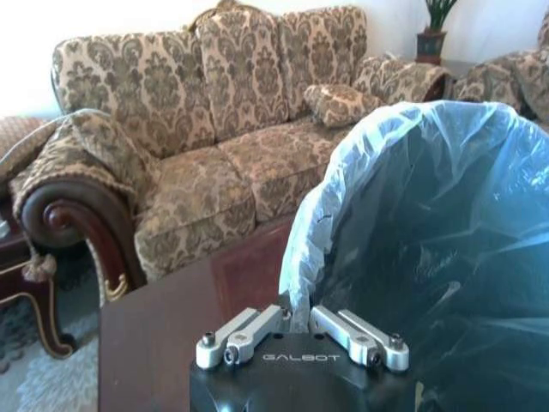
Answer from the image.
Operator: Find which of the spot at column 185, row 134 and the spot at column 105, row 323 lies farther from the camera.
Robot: The spot at column 185, row 134.
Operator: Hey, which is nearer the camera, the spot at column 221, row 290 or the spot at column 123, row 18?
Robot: The spot at column 221, row 290.
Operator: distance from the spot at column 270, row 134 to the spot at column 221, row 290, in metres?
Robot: About 1.05 m.
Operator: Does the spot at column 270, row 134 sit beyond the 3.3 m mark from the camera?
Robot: No.
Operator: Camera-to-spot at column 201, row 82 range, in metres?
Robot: About 1.63 m.
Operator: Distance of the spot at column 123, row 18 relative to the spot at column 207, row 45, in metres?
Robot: About 0.50 m.
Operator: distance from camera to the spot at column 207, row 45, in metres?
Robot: About 1.63 m.
